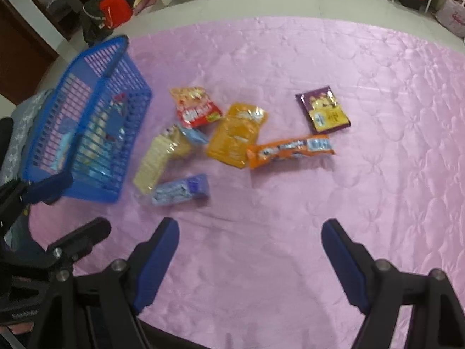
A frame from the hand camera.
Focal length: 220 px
<question>Estimate how far from the lens the pink quilted cloth at (408, 134) is. (Unit: cm)</question>
<answer>24.9 centimetres</answer>
<question>In terms of distance to the camera, which is greater: the orange bar at (290, 148) or the red bag at (196, 108)?</question>
<answer>the red bag</answer>
<question>Range to the blue basket at (72, 92) (cm)?</question>
<answer>29.5 centimetres</answer>
<question>How much distance separates the camera from the yellow bag at (236, 134) (cm)?</question>
<answer>29.0 centimetres</answer>
<question>distance the cracker pack at (155, 159) and the red bag at (196, 108)
(Unit: cm)</question>
<answer>9.7 centimetres</answer>
<question>Could a parallel gripper set to 1.3 centimetres close around the blue gum pack at (181, 190)?</question>
<answer>nope</answer>
